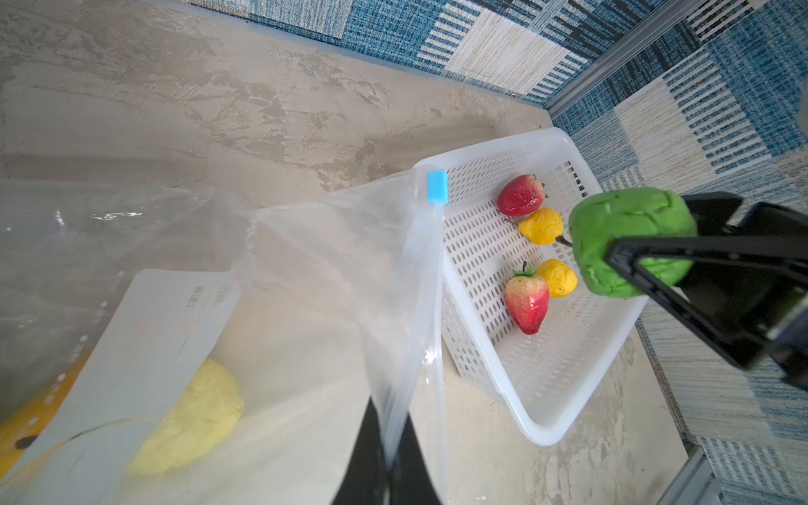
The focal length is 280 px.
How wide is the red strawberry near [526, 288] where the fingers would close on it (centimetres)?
Close to 6.1 centimetres.

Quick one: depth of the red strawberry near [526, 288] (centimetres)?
The depth is 37.9 centimetres.

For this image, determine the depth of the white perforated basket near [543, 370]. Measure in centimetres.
The white perforated basket near [543, 370] sits about 32.2 centimetres away.

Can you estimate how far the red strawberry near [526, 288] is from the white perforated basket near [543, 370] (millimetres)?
approx 98 millimetres

